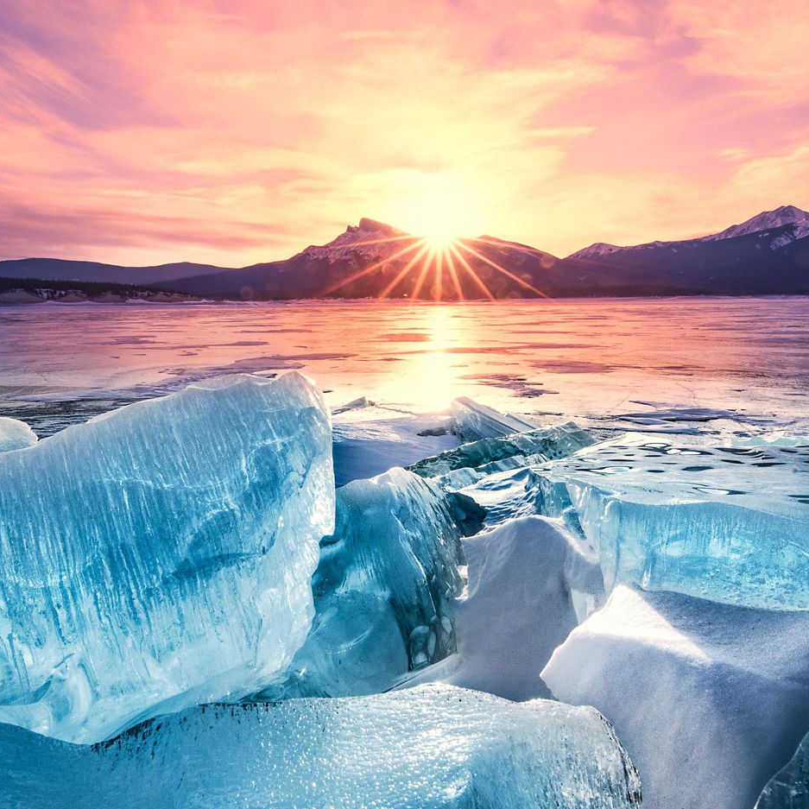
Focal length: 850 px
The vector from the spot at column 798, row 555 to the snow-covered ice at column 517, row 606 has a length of 0.49 m.
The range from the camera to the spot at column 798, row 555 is 1.49 m.
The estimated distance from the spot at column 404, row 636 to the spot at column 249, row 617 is 0.29 m.
